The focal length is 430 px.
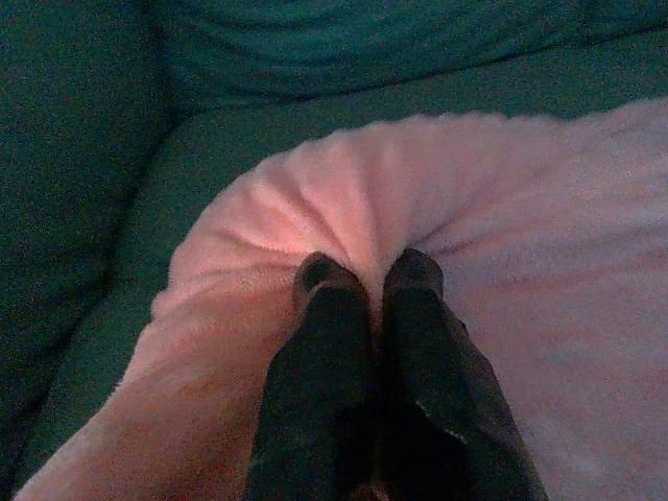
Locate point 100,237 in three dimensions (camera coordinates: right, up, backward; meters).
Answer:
(-0.155, 0.008, -0.273)

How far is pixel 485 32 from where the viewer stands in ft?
1.519

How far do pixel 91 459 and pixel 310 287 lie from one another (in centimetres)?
4.6

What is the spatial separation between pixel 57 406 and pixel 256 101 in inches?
13.41

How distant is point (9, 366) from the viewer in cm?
18.5

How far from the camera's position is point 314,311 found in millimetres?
73

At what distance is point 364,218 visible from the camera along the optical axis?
97mm

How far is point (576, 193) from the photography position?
11.4 cm

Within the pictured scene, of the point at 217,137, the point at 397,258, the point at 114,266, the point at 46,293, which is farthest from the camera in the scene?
the point at 217,137

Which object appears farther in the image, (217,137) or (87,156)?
(217,137)

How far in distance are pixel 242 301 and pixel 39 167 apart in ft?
0.687

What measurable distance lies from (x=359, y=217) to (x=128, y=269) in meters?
0.215

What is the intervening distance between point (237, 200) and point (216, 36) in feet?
1.185

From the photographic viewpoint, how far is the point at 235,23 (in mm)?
403

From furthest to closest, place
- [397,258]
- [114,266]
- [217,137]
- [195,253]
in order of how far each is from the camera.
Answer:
[217,137]
[114,266]
[195,253]
[397,258]

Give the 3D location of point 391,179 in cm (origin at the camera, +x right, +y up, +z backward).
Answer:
(1.3, 1.7, -10.4)

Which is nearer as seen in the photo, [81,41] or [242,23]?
[81,41]

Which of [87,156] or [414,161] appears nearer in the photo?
[414,161]

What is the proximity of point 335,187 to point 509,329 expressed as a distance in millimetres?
52

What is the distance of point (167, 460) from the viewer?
6.5cm

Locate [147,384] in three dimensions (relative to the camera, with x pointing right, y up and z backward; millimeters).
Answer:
(-38, -27, -83)

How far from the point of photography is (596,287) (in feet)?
0.330

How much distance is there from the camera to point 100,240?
27.2 centimetres
